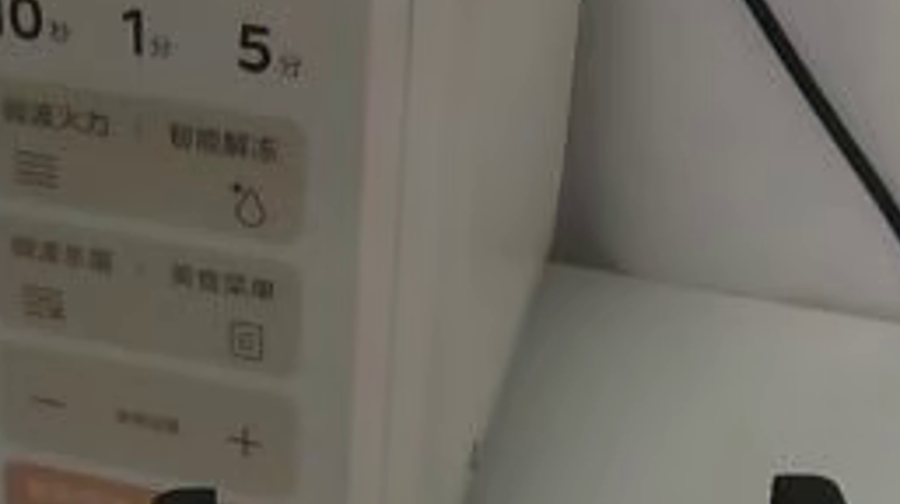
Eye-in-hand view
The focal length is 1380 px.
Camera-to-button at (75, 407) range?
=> 10.0 inches
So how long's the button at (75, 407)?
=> 2.2 inches
